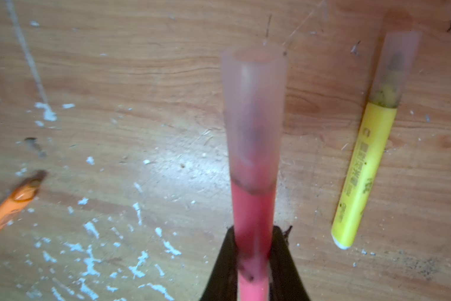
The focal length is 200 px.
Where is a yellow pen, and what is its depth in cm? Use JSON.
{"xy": [401, 42], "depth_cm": 9.6}
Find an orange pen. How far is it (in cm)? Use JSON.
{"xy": [22, 195], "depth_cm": 17.1}
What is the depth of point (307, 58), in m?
0.117
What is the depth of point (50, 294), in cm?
23.5
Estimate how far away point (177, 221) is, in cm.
17.1
